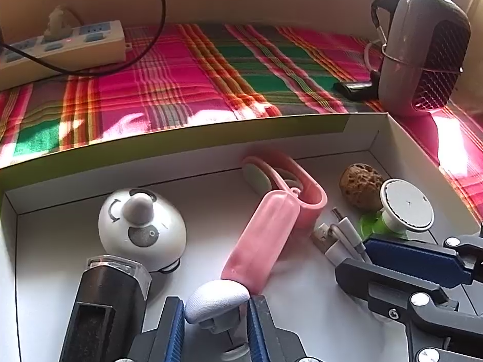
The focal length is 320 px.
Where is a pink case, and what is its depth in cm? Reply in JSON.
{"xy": [249, 265], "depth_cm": 12.3}
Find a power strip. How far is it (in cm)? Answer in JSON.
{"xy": [92, 45], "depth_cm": 24.3}
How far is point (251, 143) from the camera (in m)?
0.17
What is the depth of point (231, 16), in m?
0.37
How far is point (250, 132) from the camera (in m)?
0.16
